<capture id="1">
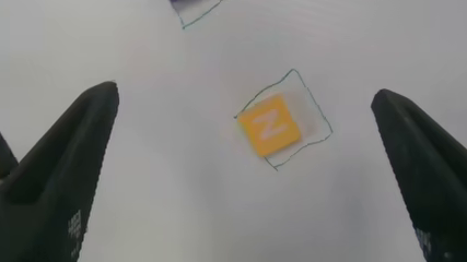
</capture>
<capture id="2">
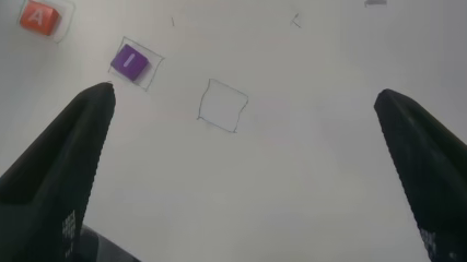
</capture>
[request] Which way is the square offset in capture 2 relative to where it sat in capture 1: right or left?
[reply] Left
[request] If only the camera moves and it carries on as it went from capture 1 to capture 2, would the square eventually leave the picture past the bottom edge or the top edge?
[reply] The top edge
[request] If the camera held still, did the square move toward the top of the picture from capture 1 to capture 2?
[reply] Yes
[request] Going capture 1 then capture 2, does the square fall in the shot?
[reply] No
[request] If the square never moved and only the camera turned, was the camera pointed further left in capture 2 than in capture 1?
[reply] No
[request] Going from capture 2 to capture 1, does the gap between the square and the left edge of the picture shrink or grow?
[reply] Grow
